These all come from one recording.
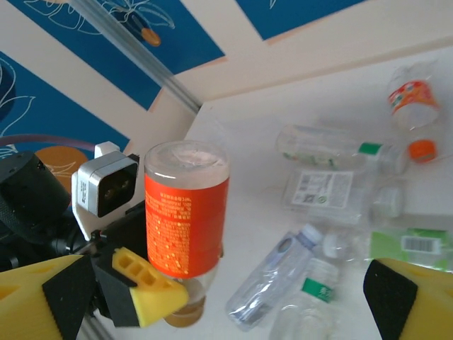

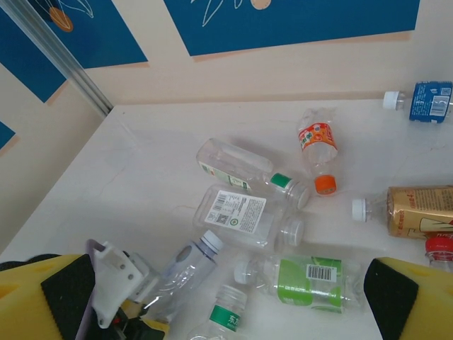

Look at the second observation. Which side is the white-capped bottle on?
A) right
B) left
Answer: A
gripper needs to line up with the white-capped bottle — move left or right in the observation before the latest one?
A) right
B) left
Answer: A
